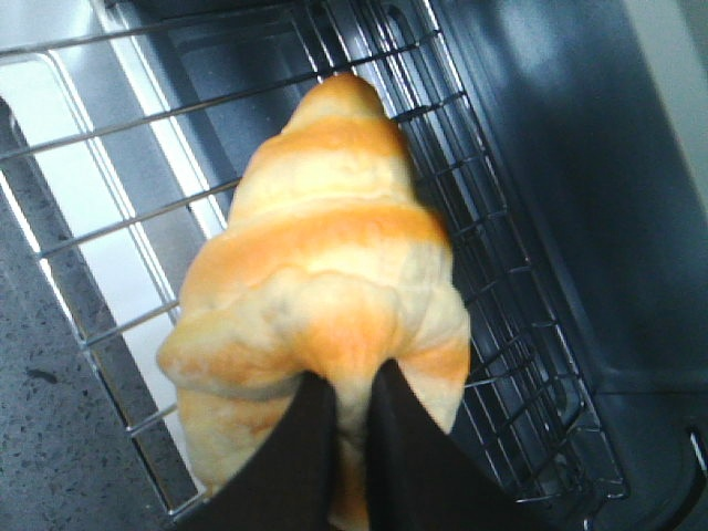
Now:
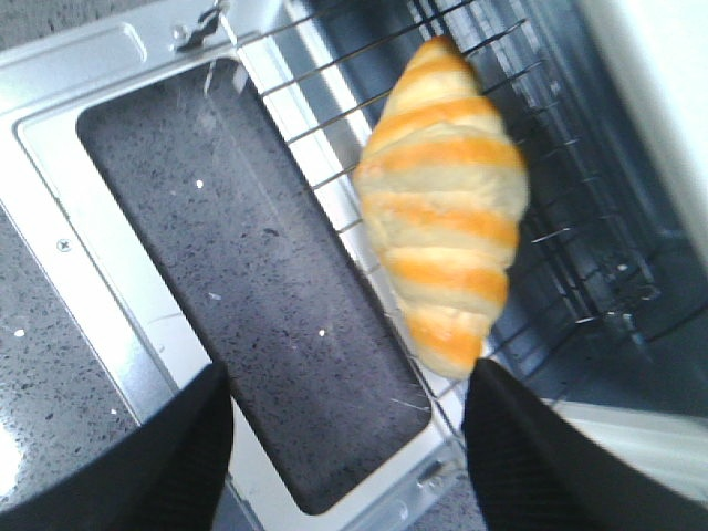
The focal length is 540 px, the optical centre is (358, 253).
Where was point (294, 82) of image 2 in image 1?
[99, 136]
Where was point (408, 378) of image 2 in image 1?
out of view
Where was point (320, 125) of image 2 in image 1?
[139, 211]
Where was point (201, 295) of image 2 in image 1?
out of view
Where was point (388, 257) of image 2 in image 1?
hidden
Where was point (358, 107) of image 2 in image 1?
[212, 192]
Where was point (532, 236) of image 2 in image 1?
hidden
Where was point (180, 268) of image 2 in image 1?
out of view
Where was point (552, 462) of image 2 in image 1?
on the gripper
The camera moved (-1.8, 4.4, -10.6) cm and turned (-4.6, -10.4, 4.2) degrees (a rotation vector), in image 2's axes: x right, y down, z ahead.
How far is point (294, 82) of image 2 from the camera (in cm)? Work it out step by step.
Match in image 1: (99, 136)
Lens distortion: small
Without the rotation = (99, 136) rotated by (4.6, 10.4, -4.2) degrees = (199, 114)
Parallax in x = 199 - 294 = -95 px
Pixels from centre = 199 - 358 = -159 px
Depth = (focal length · move right - pixels from centre · move ahead) / parallax = (540 · (-1.8) - (-159) · (-10.6)) / (-95) = (-972 - 1685.4) / (-95) = -2657.4 / (-95) = 28.0 cm
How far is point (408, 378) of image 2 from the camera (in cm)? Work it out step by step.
Match in image 1: out of view, so can't triangulate
Depth ≈ 33.3 cm
